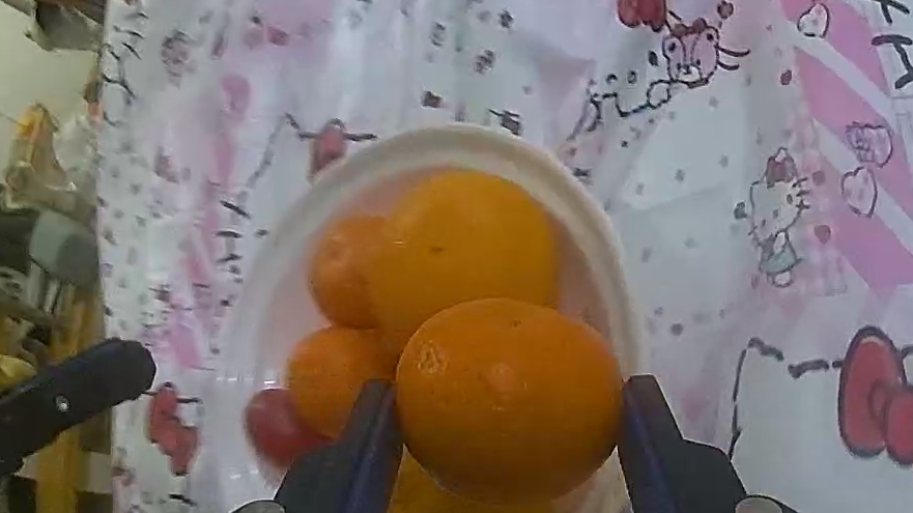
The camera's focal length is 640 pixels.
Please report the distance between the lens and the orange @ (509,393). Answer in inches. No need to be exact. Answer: Approximately 4 inches.
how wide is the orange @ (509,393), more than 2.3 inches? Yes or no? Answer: No.
